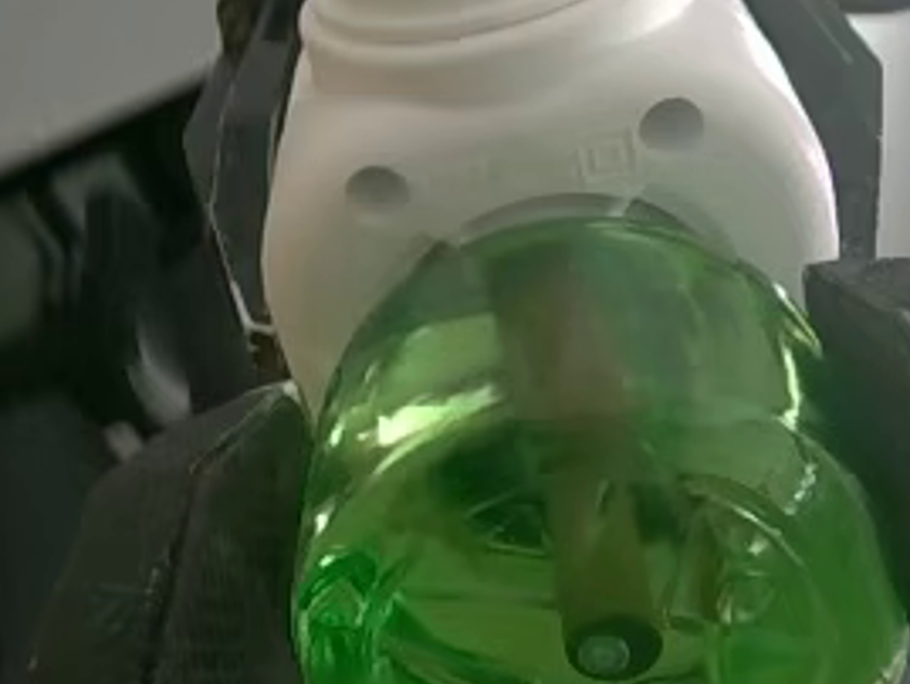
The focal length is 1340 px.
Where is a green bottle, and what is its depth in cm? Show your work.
Location: (600, 614)
Edges: (296, 624), (833, 459)
Apparent span = √((833 − 296)² + (624 − 459)²) = 562 px
True span ≈ 3.9 cm
Distance = focal length × true span ÷ apparent span = 1340 × 3.9 ÷ 562 = 9.3 cm
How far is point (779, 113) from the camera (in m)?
0.107
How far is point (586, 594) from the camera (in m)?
0.094
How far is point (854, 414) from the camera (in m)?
0.096
